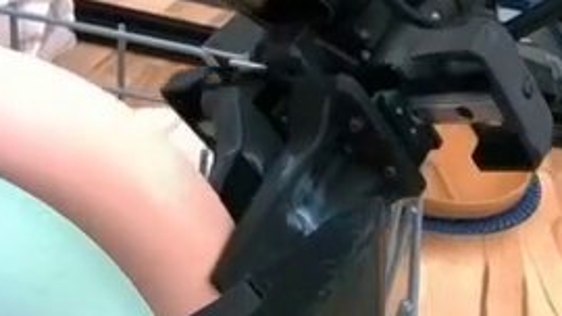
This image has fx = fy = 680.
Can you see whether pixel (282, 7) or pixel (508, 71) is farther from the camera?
Pixel (282, 7).

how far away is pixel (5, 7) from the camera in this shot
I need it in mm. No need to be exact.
591mm.

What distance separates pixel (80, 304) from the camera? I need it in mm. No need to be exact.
192mm.

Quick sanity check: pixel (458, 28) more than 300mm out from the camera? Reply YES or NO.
NO.

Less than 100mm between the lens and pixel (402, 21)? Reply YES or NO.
NO.

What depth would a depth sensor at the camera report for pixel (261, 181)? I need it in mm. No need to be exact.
267mm.

